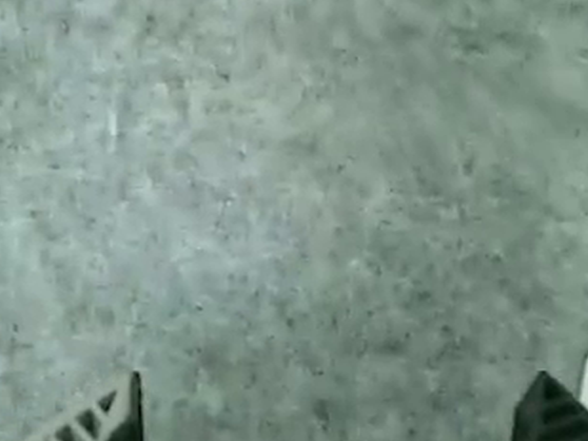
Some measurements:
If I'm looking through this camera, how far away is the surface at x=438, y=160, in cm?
About 15.2 cm
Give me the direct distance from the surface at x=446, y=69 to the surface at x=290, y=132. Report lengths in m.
About 0.030 m
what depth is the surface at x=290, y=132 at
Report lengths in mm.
About 146 mm
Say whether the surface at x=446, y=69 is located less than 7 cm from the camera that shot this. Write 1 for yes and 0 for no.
0
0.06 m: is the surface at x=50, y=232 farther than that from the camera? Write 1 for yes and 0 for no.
1
